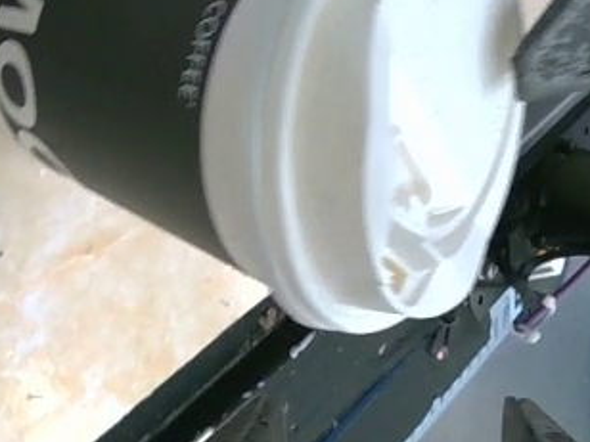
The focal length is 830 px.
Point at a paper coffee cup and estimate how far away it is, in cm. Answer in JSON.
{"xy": [238, 66], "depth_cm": 14.3}
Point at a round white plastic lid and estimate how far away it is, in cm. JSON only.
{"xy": [363, 110], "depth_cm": 14.2}
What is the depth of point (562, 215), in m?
0.483
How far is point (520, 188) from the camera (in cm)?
48.4
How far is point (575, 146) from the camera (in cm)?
50.7
